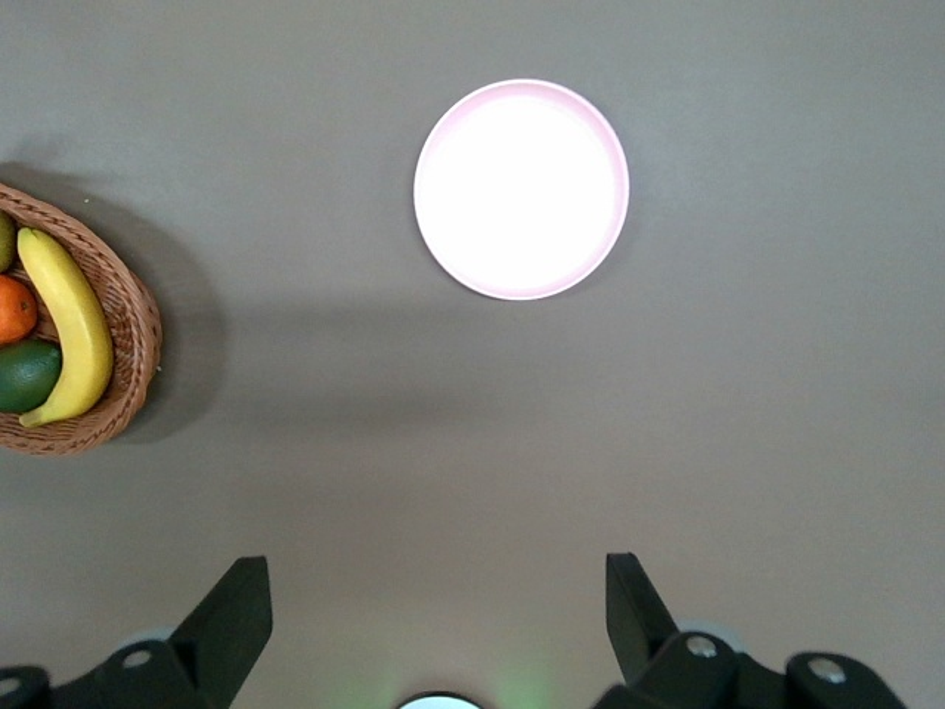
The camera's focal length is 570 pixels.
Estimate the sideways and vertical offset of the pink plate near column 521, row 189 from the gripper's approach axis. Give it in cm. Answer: right 5.8 centimetres, then up 17.2 centimetres
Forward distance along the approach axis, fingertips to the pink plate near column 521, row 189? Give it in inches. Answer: approximately 15.6 inches
